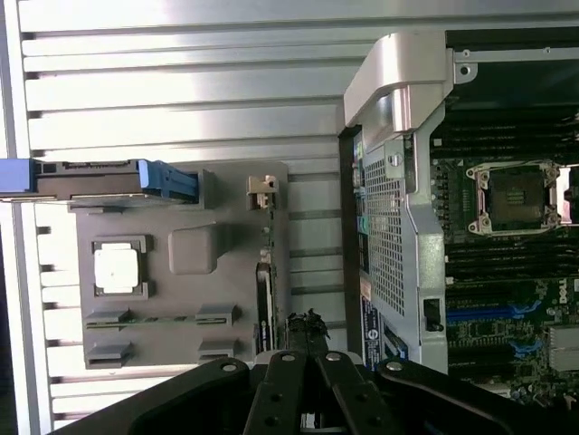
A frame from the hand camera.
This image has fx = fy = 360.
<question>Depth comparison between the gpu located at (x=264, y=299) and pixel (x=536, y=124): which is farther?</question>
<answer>pixel (x=536, y=124)</answer>
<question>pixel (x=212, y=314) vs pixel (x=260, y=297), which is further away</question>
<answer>pixel (x=212, y=314)</answer>
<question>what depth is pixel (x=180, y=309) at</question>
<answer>roughly 37.0 centimeters</answer>
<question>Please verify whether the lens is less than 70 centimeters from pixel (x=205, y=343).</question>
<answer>yes</answer>
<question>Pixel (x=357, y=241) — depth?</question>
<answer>roughly 36.0 centimeters</answer>
